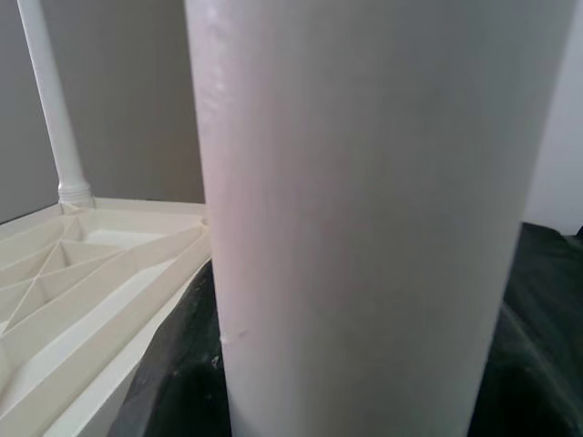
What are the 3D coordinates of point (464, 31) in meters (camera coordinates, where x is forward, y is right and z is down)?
(0.046, 0.021, -0.023)

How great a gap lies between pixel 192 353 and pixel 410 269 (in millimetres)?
37

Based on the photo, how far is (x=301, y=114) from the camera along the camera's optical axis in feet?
0.160

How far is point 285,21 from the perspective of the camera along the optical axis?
46 millimetres

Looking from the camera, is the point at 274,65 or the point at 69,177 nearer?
the point at 274,65

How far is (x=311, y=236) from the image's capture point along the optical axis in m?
0.054

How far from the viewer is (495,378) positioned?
2.48 inches

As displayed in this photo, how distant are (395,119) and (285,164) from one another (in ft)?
0.052

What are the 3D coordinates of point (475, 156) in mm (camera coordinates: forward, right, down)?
(50, 25, -8)

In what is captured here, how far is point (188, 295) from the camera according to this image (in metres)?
0.072

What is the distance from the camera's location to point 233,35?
49 mm

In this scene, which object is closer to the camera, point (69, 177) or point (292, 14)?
point (292, 14)

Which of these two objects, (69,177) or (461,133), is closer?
(461,133)

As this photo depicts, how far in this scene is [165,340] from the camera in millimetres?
62

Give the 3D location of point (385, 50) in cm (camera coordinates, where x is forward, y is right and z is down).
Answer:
(4.6, 1.2, -2.0)

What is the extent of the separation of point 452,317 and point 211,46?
0.179 ft

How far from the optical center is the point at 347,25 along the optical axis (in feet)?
0.148

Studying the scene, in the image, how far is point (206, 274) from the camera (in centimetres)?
7.6
